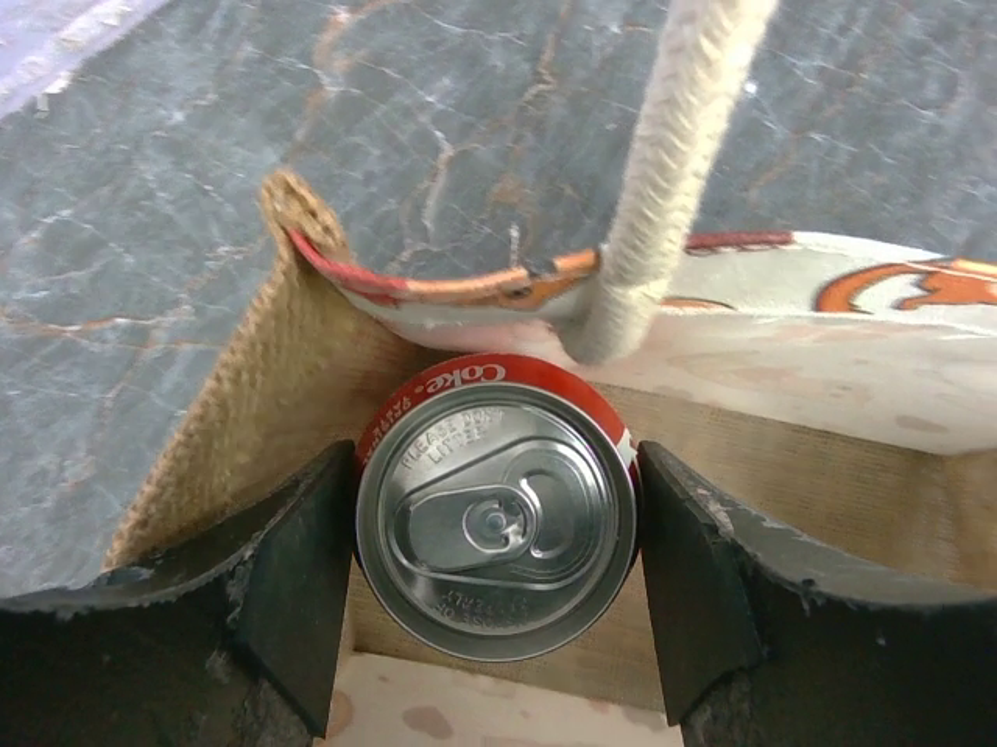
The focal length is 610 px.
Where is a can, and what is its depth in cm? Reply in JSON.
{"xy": [496, 497], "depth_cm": 11.6}
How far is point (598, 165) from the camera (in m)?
0.23
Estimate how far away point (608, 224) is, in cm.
23.5
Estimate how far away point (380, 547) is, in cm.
11.6
